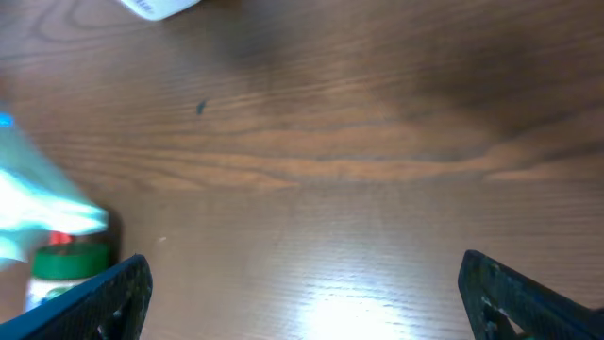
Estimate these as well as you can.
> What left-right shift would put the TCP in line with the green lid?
Left by 0.230 m
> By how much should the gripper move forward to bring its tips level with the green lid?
0.166 m
